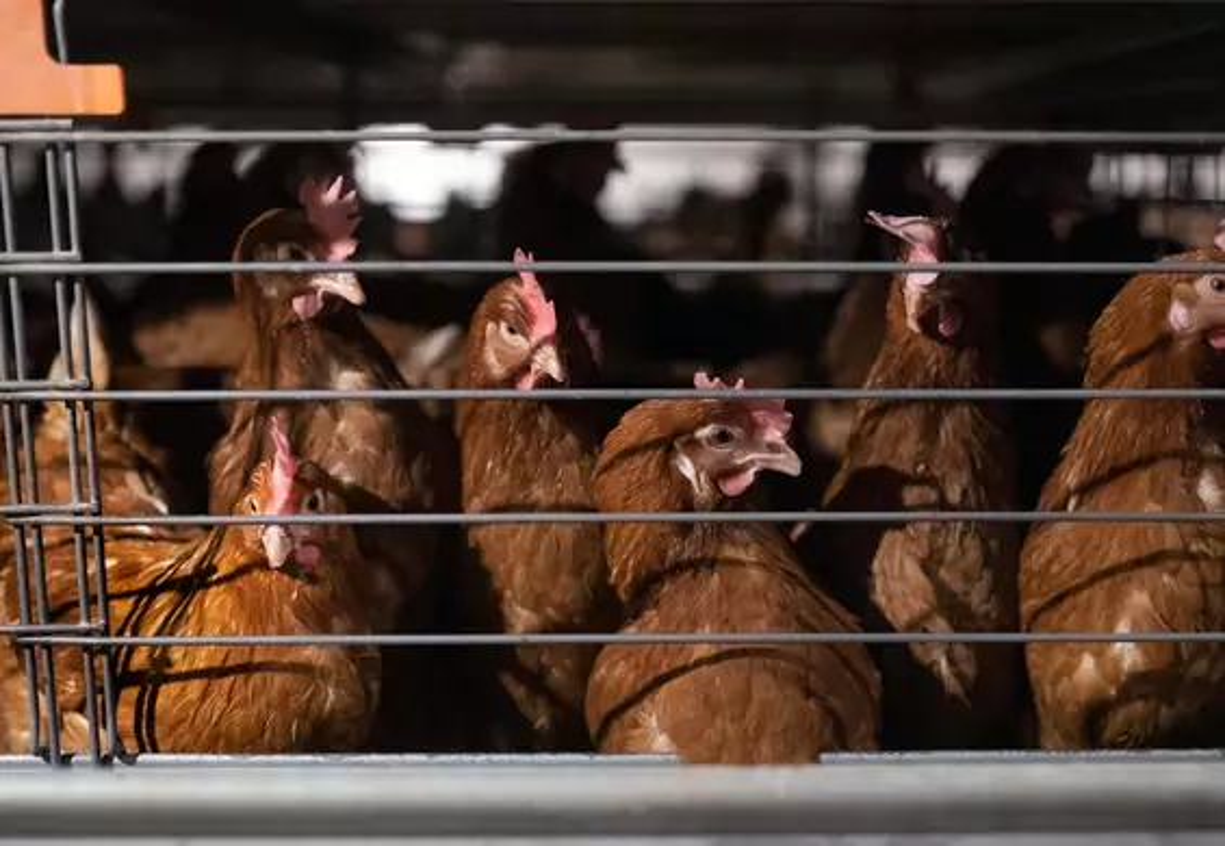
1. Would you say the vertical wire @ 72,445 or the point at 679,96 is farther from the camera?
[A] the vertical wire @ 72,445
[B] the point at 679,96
B
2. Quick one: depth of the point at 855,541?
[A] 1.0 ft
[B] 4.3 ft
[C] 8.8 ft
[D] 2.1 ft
B
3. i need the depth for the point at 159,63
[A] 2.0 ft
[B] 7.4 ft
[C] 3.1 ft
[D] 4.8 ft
D
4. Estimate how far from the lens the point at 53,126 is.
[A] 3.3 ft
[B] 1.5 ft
A
